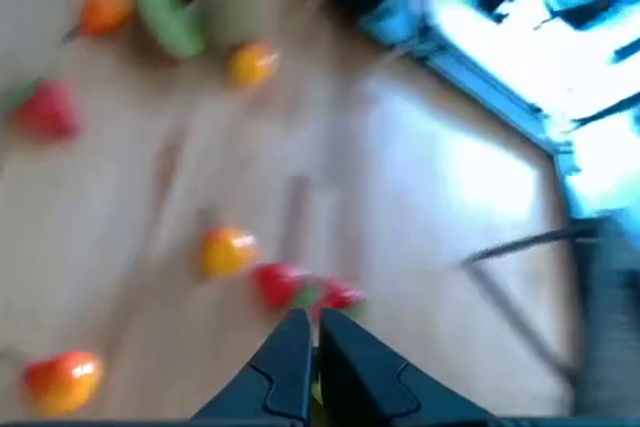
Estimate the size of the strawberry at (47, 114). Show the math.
True size ≈ 3.3 cm
Edge pixels: (41, 135), (59, 81)
Size in the image = √((59 − 41)² + (135 − 81)²) = 57 px
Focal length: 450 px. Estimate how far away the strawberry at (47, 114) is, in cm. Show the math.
Distance from the camera = focal length × true size / size in the image = 450 × 3.3 / 57 = 26.1 cm
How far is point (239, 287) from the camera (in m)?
0.31
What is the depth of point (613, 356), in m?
0.28
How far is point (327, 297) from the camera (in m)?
0.32
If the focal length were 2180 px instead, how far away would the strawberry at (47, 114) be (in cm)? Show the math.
Distance from the camera = focal length × true size / size in the image = 2180 × 3.3 / 57 = 126.2 cm
